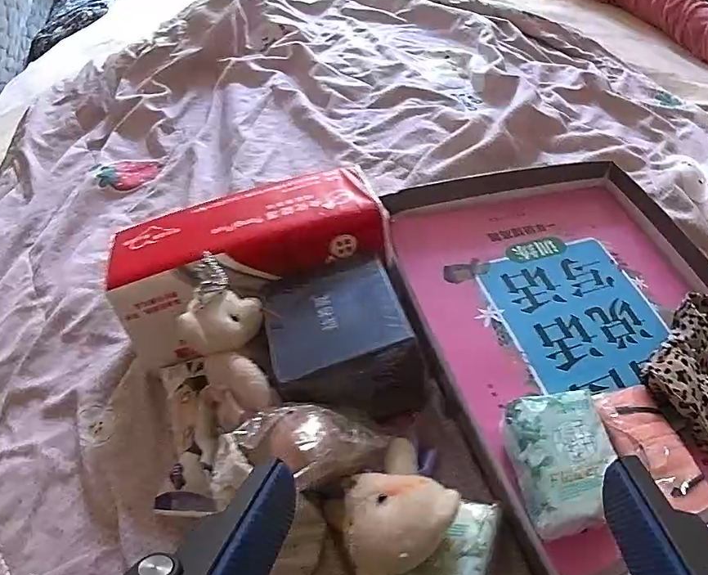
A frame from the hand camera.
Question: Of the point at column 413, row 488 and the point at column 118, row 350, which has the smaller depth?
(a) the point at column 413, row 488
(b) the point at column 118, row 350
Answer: a

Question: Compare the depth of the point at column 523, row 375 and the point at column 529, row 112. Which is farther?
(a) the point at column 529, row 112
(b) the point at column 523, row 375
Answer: a

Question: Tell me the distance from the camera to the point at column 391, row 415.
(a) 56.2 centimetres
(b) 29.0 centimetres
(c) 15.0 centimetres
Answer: b

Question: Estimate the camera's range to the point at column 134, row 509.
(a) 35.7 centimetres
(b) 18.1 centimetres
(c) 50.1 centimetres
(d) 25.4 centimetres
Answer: d

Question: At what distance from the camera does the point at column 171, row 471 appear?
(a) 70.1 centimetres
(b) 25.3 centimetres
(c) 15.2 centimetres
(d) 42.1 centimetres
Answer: b

